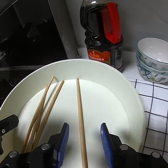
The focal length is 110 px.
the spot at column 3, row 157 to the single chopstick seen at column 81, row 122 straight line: 7in
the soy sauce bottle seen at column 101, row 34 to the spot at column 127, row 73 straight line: 5in
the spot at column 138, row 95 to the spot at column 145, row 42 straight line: 7in
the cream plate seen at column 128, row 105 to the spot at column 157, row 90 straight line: 4in
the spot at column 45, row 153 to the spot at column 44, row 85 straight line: 9in
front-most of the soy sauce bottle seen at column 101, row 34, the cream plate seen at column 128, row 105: the cream plate
